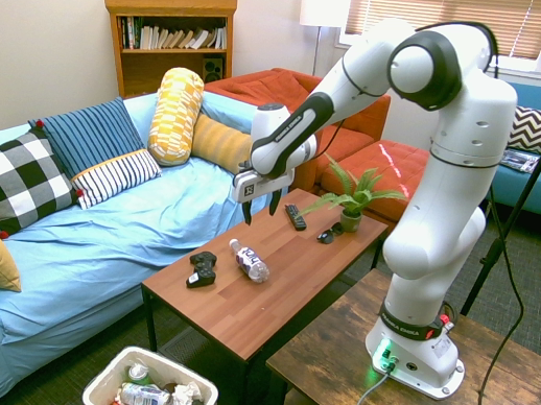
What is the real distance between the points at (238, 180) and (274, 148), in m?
0.20
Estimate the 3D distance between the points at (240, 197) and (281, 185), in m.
0.14
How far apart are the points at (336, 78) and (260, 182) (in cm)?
39.0
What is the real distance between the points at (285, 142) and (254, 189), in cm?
25.6
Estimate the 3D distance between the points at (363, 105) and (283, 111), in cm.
23.8
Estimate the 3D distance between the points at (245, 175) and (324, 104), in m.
0.34
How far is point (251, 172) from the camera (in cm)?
111.3
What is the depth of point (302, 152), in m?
0.98
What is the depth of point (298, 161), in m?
0.98
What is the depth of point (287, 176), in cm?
118.4
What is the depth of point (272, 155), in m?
0.93
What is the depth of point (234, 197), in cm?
113.0
